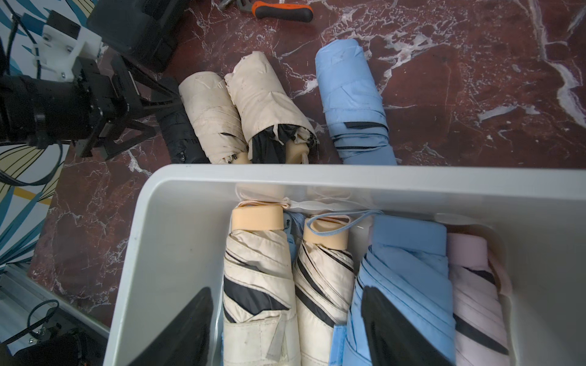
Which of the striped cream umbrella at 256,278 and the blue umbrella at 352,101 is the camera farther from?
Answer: blue umbrella
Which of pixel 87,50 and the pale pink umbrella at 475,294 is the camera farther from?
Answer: pixel 87,50
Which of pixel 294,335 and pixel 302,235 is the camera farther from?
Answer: pixel 302,235
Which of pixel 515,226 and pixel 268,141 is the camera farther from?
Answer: pixel 268,141
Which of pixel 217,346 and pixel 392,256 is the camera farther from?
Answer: pixel 217,346
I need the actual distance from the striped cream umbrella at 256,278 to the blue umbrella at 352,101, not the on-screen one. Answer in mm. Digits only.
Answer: 197
